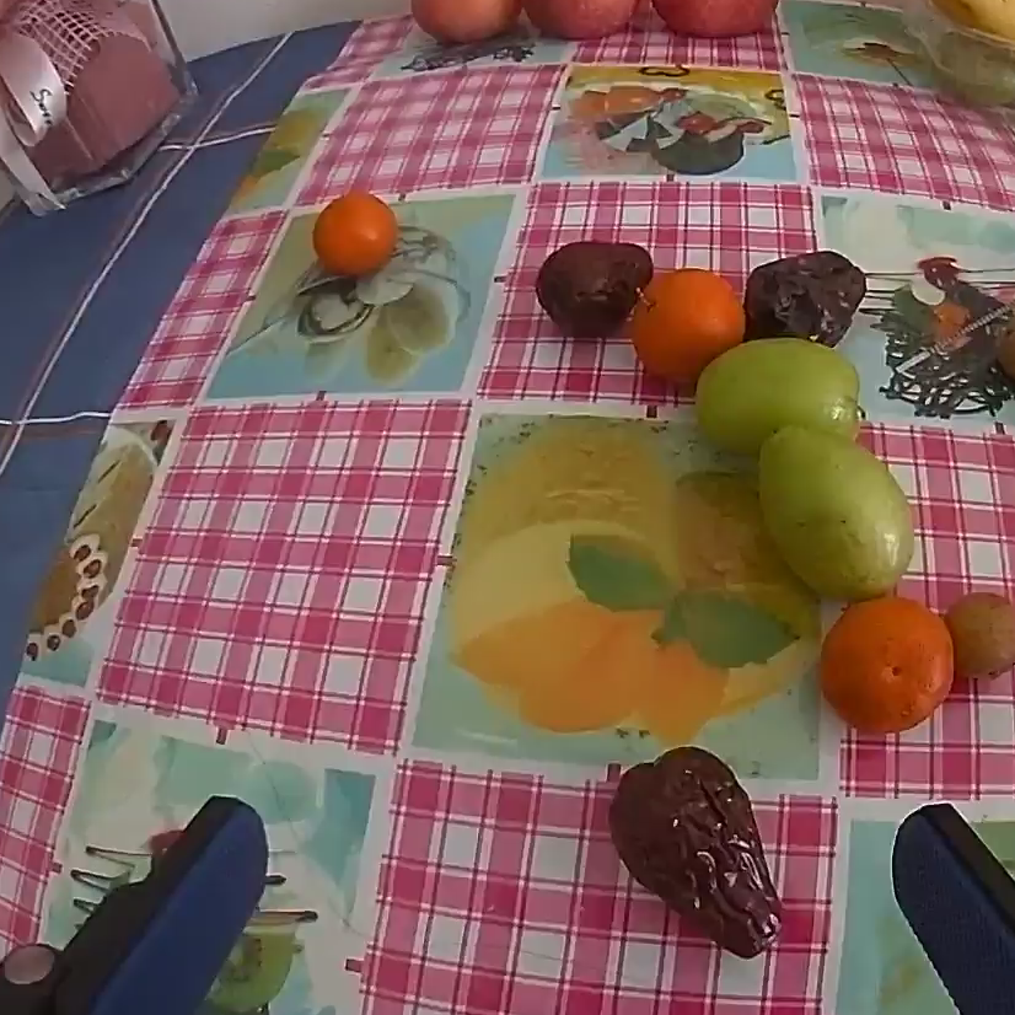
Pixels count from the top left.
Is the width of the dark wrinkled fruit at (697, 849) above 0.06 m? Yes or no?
no

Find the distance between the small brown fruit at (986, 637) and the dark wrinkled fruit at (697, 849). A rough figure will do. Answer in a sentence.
I get 0.10 m.

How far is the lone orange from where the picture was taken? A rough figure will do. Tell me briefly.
Maybe 0.28 m.

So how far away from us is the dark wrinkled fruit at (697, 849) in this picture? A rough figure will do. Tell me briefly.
Roughly 0.16 m.

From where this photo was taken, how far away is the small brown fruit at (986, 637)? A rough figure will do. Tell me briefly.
Close to 0.18 m.

